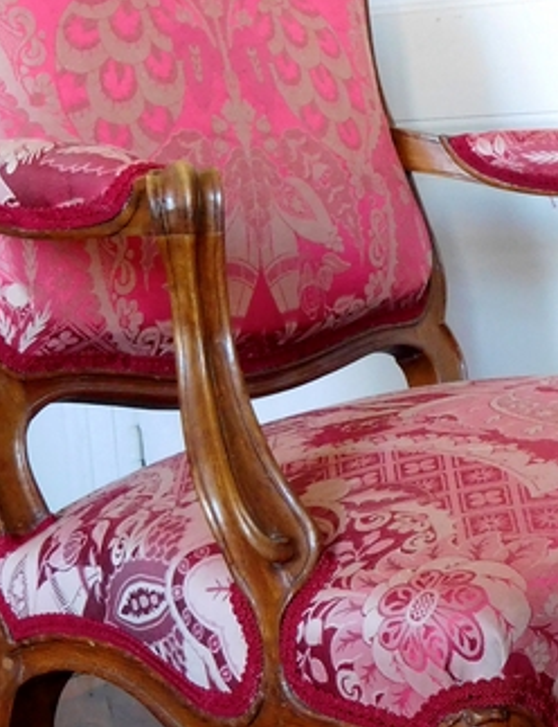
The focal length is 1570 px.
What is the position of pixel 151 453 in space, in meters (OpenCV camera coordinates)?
(-0.18, 0.13, 2.24)

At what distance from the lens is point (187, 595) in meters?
0.94

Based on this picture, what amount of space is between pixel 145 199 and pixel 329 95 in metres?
0.49

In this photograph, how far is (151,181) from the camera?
924mm

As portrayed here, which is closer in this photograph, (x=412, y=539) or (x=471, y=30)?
(x=412, y=539)

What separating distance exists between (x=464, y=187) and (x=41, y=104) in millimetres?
817

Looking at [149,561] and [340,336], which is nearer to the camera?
[149,561]

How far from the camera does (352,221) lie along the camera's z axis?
53.5 inches

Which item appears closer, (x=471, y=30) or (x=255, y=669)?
(x=255, y=669)

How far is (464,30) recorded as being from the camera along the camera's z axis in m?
1.86

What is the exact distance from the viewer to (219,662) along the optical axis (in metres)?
0.93

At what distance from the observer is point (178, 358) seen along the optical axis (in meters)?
0.93

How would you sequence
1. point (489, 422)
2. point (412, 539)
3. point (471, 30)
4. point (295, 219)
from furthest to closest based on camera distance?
point (471, 30) > point (295, 219) > point (489, 422) > point (412, 539)

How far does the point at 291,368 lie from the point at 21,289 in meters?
0.29

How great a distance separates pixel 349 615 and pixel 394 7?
1210 millimetres

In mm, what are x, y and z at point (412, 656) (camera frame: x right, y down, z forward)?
(70, 153, 814)

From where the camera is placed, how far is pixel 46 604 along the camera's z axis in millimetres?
1065

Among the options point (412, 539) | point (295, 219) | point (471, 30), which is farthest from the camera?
point (471, 30)

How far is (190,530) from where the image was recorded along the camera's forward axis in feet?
3.18

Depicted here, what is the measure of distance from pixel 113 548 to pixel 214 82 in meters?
0.44

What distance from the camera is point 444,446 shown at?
0.97m

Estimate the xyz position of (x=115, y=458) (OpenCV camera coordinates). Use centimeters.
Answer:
(-23, 14, 227)

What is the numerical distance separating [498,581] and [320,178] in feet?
1.96
